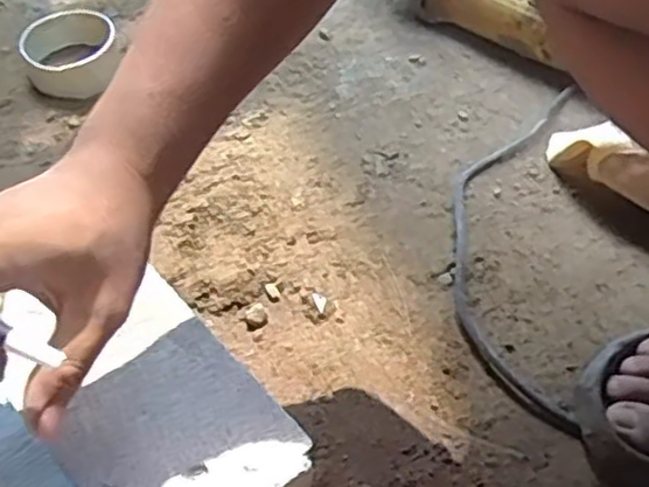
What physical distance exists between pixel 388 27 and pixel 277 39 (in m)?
0.462

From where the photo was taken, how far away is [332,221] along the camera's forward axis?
652 millimetres

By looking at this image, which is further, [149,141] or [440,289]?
[440,289]

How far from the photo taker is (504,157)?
2.352 feet

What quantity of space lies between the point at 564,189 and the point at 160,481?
450 mm

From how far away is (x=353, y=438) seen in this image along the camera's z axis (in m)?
0.529

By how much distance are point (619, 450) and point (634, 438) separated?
0.044 feet

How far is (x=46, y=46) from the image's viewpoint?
746mm

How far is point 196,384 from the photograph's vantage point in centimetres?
44.9

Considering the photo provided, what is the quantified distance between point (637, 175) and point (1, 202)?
50.2 cm

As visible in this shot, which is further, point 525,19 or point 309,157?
point 525,19

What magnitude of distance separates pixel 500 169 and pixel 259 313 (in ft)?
0.881

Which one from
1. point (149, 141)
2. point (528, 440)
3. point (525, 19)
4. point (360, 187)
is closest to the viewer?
point (149, 141)

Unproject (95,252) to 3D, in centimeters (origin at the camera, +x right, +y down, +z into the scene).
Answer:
(-9.9, 0.4, 32.9)

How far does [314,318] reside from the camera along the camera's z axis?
0.586 m

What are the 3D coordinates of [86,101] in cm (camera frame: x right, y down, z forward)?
(-22.6, -13.5, 72.3)

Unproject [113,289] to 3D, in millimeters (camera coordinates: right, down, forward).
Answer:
(-93, 20, 338)

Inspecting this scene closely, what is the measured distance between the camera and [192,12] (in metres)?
0.366

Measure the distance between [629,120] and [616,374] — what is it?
21.9 centimetres

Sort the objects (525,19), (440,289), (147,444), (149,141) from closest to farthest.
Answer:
(149,141) < (147,444) < (440,289) < (525,19)

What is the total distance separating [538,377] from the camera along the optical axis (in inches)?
22.65

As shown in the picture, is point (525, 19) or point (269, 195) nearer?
point (269, 195)

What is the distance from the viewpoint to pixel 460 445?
53.3cm
